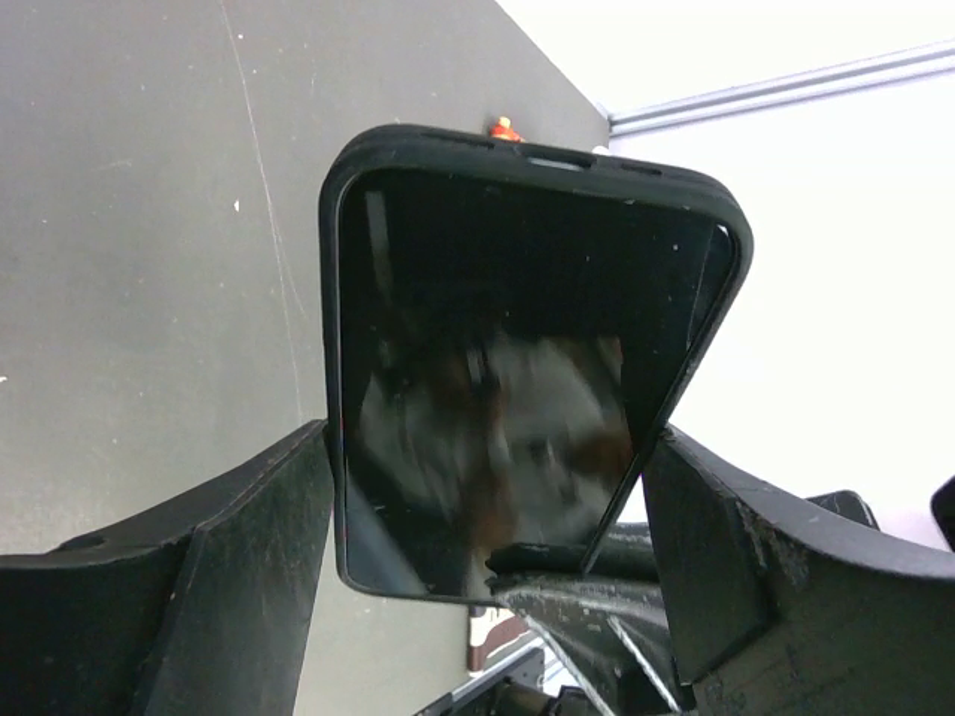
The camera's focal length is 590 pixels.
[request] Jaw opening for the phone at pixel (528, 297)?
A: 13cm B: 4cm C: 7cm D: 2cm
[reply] C
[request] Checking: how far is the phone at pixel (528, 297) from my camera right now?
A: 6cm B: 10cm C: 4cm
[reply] B
